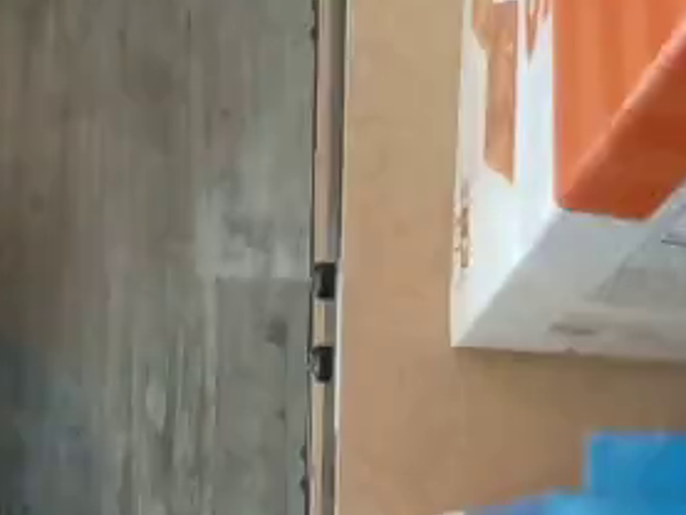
**Along the camera's depth axis, how much farther is the surface at (169, 461) than the surface at (471, 157) in centimetres?**
roughly 73.3 cm

**quick check: the surface at (120, 352) or the surface at (352, 191) closer to cam?**
the surface at (352, 191)

**Who's farther from the camera here, the surface at (229, 16) or the surface at (345, 238)?**
the surface at (229, 16)

